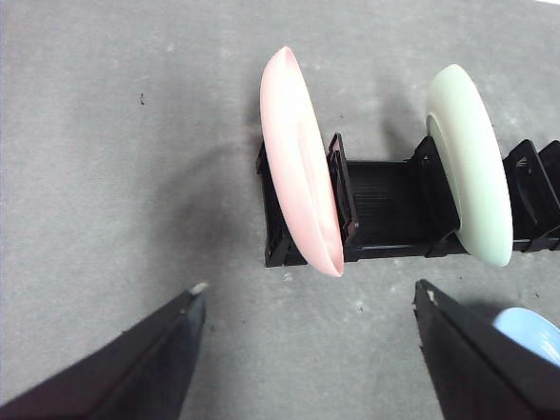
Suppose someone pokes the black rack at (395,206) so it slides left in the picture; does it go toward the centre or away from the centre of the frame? toward the centre
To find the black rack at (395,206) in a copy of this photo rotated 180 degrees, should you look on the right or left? left
